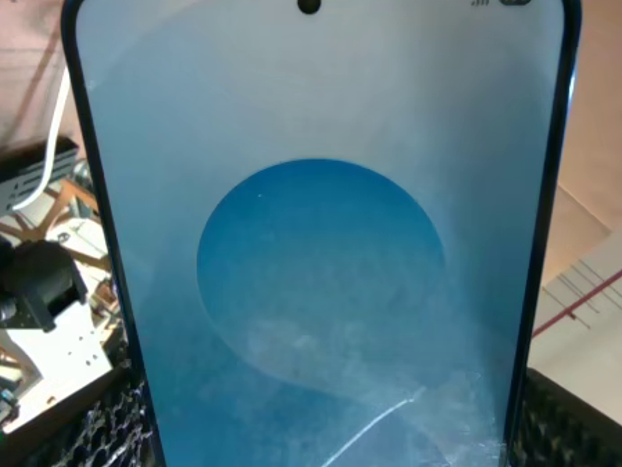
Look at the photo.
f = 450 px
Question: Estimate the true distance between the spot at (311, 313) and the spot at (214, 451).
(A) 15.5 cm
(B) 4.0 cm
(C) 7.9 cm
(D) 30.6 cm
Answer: (B) 4.0 cm

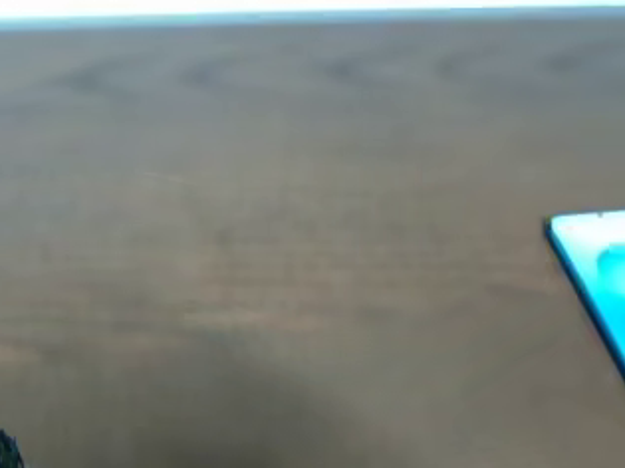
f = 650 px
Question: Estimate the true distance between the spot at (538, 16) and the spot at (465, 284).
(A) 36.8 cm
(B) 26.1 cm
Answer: (A) 36.8 cm

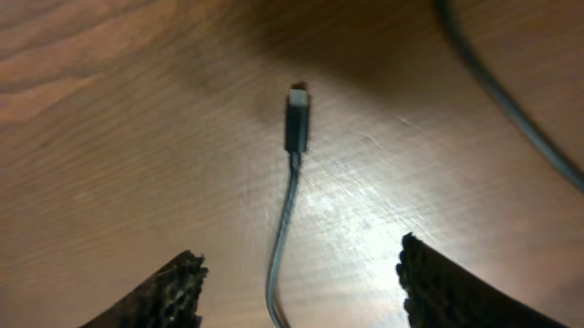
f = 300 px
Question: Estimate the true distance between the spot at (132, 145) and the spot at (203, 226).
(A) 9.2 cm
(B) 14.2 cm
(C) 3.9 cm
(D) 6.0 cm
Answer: (D) 6.0 cm

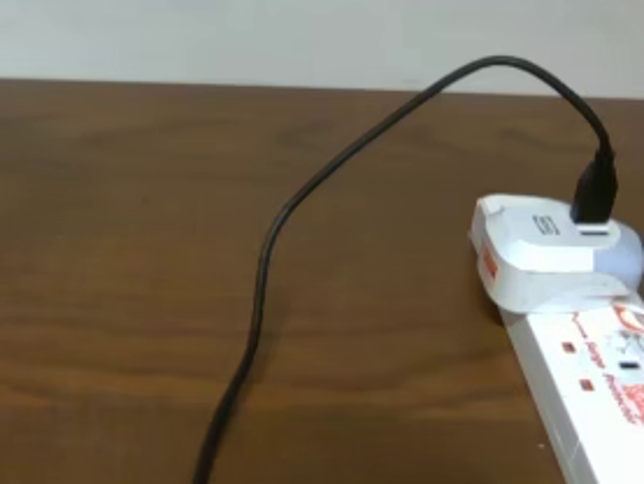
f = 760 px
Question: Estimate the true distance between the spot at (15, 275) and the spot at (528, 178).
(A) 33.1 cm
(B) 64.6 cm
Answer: (A) 33.1 cm

